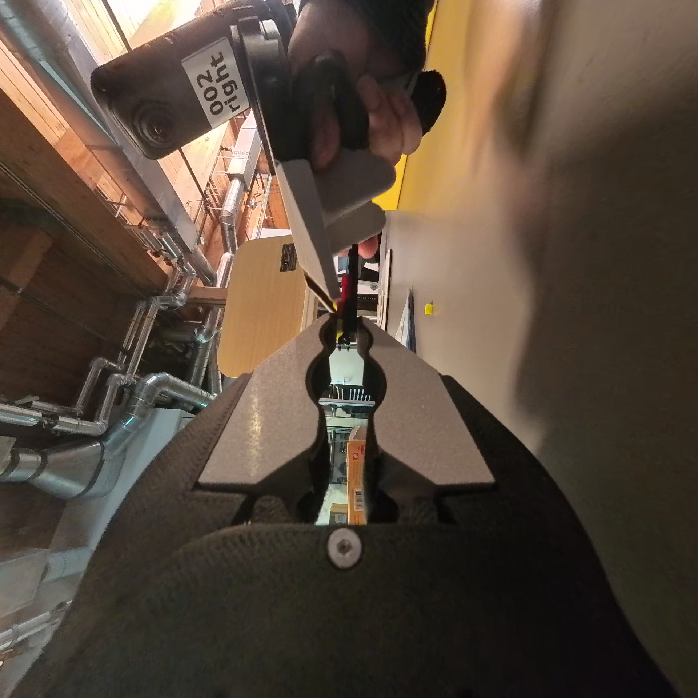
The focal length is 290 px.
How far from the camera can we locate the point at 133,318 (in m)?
3.02

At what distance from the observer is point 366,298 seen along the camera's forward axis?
2.91 meters

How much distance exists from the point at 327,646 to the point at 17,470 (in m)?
2.91

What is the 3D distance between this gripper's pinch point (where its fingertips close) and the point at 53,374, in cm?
366.1

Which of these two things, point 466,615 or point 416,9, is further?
point 416,9

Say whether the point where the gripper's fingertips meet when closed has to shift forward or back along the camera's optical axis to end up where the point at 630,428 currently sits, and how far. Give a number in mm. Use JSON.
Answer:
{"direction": "back", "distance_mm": 86}

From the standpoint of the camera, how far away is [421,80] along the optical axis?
0.18 m

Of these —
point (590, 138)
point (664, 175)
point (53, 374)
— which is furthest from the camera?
point (53, 374)

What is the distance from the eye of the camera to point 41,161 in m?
1.96

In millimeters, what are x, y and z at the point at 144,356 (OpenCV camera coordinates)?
(-2393, 87, 3433)

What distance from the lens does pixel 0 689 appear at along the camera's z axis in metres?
2.06

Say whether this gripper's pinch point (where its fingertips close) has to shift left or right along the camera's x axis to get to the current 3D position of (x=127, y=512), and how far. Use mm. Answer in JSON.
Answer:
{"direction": "left", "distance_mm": 45}

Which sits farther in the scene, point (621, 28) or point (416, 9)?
point (416, 9)

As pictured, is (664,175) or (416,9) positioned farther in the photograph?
(416,9)

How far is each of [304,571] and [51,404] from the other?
3.16m

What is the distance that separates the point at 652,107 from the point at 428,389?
0.08m

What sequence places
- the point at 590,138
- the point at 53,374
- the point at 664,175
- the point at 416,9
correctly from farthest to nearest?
the point at 53,374, the point at 416,9, the point at 590,138, the point at 664,175

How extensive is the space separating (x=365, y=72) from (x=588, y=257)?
0.574 feet

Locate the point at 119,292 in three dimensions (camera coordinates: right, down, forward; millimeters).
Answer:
(-2515, -618, 3203)

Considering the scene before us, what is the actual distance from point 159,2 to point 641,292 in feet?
17.97

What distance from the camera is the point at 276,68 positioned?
0.421 feet

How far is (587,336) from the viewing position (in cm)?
8.0

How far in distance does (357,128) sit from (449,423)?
0.15m

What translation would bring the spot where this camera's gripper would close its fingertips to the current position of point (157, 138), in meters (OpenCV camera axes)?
(-0.118, -0.114, 0.027)

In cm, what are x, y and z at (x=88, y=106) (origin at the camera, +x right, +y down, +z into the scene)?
(-175.4, -163.2, 196.9)

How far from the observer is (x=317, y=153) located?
5.57 inches

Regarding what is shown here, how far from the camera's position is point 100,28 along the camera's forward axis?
2577mm
